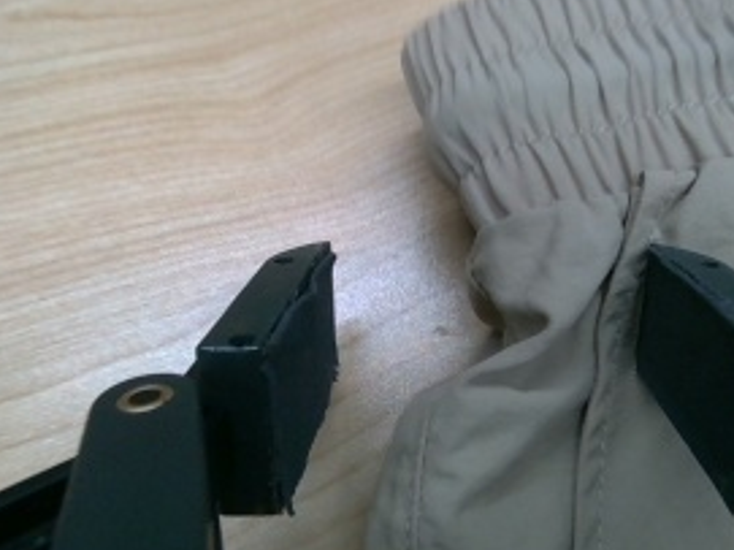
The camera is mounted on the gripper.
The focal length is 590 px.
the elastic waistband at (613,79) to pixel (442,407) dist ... 0.079 metres
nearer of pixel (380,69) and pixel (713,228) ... Pixel (713,228)
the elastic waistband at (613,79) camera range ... 0.117 metres
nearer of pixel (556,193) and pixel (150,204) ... Pixel (556,193)
